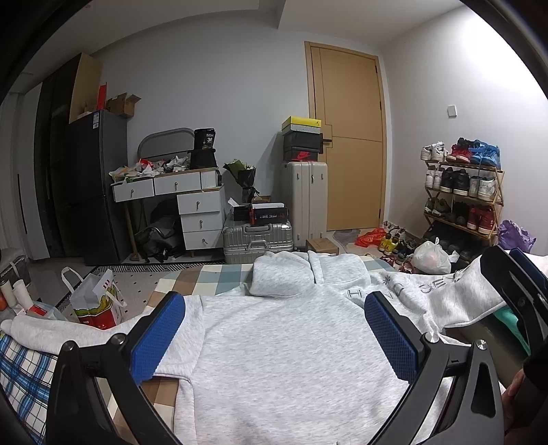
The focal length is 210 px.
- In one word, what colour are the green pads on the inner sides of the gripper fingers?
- Blue
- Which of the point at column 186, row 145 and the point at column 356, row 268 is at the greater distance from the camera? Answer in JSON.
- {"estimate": "point at column 186, row 145"}
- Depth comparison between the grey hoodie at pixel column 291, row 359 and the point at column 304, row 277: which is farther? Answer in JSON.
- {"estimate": "point at column 304, row 277"}
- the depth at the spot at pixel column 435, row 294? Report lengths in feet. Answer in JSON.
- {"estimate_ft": 1.0}
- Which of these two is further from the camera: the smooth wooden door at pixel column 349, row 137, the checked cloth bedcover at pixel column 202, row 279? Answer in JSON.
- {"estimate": "smooth wooden door"}
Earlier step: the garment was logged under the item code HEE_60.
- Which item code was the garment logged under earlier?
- The garment was logged under the item code HEE_60.
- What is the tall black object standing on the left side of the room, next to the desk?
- It is a refrigerator.
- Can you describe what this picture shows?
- A pale grey hooded sweatshirt is spread out on a bed between black gripper fingers, in a room with a desk, suitcases, a wooden door and a rack of shoes.
